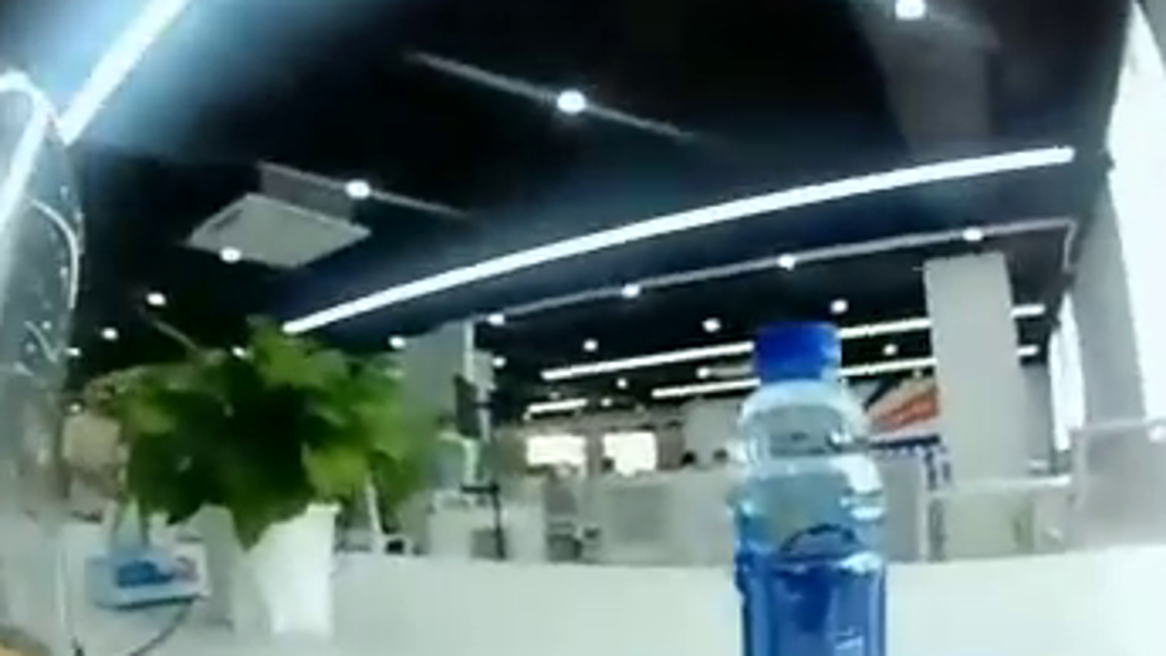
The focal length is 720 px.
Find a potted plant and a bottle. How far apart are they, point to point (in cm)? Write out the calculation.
Potted plant: pixel (275, 427), depth ≈ 59.3 cm
Bottle: pixel (809, 492), depth ≈ 28.2 cm
Offset across the image ≈ 40.9 cm
Depth offset = 59.3 − 28.2 = 31.1 cm
Straight-line distance = √(offset across the image² + depth offset²) = √(40.9² + 31.1²) = 51.4 cm
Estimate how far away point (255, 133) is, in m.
3.15
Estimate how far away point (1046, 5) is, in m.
2.51
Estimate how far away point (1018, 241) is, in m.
4.72
